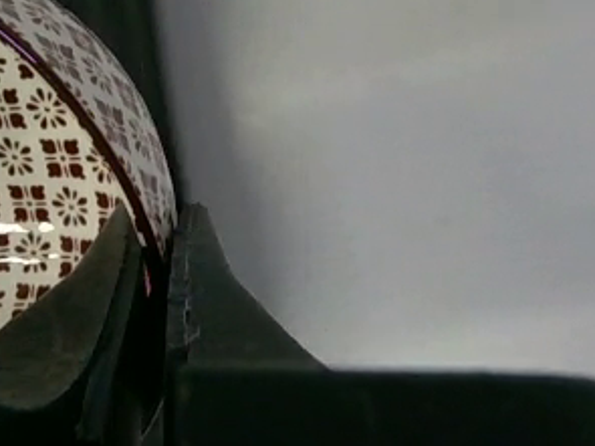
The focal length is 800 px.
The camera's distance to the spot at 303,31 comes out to 0.373m.
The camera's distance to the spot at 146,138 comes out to 0.137m.
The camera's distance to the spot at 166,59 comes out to 0.383m.
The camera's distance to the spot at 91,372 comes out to 0.074m.
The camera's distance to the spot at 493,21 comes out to 0.361m.
